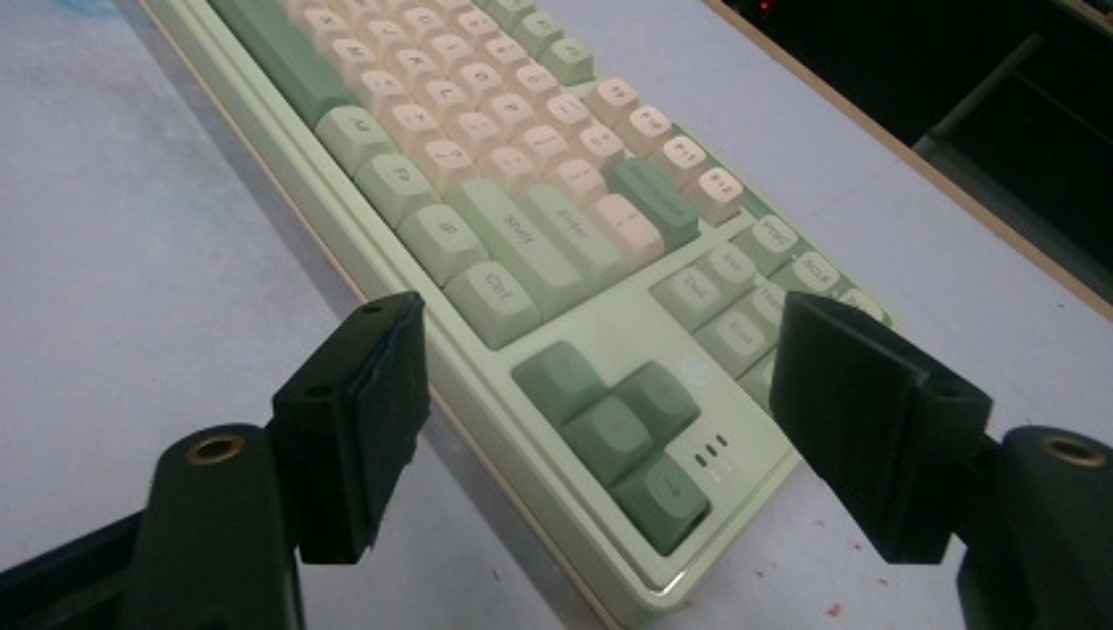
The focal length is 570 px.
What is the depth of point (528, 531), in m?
0.15
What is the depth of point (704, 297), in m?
0.18
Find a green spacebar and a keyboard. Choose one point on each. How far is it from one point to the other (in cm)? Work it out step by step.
Green spacebar: at (284, 53), depth ≈ 18.4 cm
Keyboard: at (500, 190), depth ≈ 17.7 cm
Difference across the image ≈ 8.5 cm
Depth difference = 18.4 - 17.7 = 0.7 cm
Total distance = sqrt(difference across the image^2 + depth difference^2) = sqrt(8.5^2 + 0.7^2) = 8.5 cm
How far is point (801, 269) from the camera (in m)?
0.20
